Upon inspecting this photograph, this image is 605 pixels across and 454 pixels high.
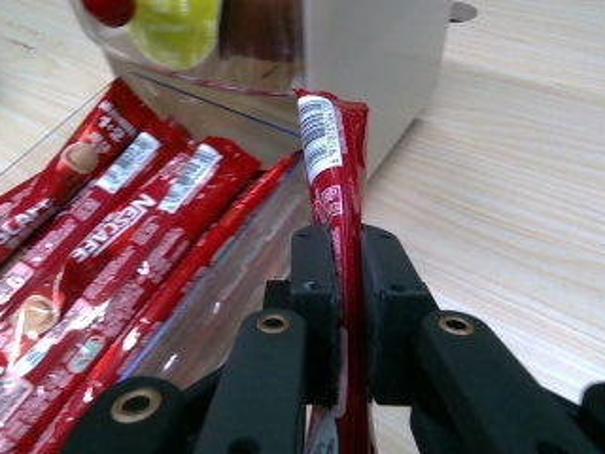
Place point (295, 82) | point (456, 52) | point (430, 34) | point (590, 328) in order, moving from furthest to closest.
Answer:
1. point (456, 52)
2. point (430, 34)
3. point (590, 328)
4. point (295, 82)

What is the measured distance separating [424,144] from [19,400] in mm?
259

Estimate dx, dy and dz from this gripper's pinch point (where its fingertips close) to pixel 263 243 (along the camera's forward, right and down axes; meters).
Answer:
(0.057, -0.024, 0.000)

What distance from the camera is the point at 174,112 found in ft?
0.698

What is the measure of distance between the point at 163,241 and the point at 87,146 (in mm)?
70

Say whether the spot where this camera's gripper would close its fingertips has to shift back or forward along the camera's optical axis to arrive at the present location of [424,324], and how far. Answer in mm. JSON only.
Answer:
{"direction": "back", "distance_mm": 44}

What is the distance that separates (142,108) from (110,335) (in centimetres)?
12.7

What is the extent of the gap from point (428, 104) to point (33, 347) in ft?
0.944

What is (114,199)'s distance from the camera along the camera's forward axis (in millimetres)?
180

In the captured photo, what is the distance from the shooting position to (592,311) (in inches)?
7.81

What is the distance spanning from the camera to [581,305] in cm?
20.1

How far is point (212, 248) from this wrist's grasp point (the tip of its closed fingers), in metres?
0.053

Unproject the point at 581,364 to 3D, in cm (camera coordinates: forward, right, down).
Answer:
(18.3, 12.5, 6.1)

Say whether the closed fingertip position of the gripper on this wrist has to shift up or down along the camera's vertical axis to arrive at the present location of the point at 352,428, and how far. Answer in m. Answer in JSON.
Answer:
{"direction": "down", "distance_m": 0.033}

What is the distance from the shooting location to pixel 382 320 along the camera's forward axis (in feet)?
0.240

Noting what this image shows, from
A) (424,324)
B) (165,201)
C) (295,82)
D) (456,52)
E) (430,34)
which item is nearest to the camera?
(424,324)

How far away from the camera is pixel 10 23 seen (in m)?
0.478

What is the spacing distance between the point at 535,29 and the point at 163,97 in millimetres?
346

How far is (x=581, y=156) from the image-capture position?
265 millimetres

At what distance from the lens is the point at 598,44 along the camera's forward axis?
347 mm

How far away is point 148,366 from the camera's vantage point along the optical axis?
0.135 metres

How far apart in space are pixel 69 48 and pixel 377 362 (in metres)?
0.478

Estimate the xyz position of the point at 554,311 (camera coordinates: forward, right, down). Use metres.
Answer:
(0.200, 0.123, 0.041)

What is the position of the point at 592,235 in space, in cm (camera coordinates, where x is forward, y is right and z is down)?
(22.6, 16.0, 0.5)

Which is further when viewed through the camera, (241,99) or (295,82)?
(241,99)

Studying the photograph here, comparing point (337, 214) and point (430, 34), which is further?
point (430, 34)

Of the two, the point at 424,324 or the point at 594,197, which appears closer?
the point at 424,324
